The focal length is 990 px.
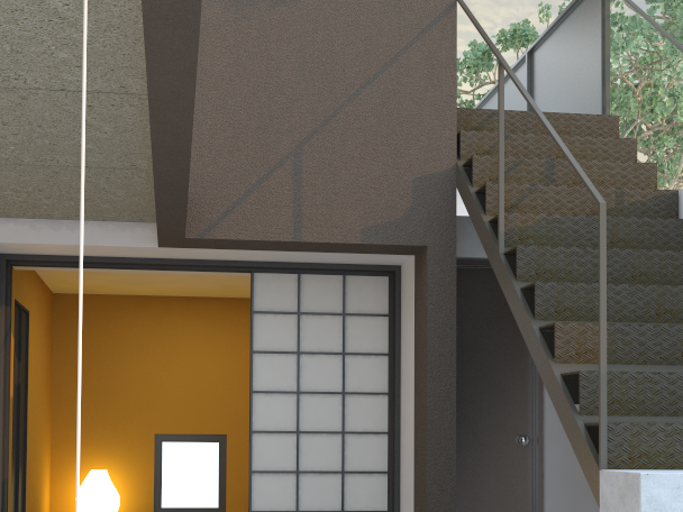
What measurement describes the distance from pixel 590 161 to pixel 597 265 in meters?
1.08

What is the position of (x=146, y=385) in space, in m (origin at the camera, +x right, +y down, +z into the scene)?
(-1.77, 1.17, 8.89)

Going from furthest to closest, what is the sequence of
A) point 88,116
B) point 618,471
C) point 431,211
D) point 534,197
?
point 431,211
point 534,197
point 88,116
point 618,471

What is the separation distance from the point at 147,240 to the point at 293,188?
3.07 feet

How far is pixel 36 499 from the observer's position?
7708 mm

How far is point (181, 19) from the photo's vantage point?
280 cm

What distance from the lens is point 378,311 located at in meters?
6.61

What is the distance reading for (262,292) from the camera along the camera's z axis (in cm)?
650

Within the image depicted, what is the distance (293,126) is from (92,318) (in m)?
3.82

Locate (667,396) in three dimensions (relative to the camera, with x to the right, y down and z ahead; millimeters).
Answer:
(1369, 593, 4192)

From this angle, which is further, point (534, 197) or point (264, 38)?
point (264, 38)

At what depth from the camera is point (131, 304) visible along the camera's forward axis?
900 cm

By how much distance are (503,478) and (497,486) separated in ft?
0.22

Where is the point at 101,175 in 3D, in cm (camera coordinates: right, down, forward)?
(-118, -39, 493)

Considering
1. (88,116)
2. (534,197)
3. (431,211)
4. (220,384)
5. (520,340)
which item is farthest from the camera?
(220,384)

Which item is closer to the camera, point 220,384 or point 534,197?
point 534,197

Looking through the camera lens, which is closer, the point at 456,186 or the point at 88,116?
the point at 88,116

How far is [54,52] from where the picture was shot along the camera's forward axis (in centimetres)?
340

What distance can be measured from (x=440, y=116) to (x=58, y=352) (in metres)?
4.47

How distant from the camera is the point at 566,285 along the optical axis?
4.74 metres

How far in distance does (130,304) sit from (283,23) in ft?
12.5

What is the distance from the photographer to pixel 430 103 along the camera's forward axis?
6.09 metres

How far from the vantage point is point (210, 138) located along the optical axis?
19.1 feet
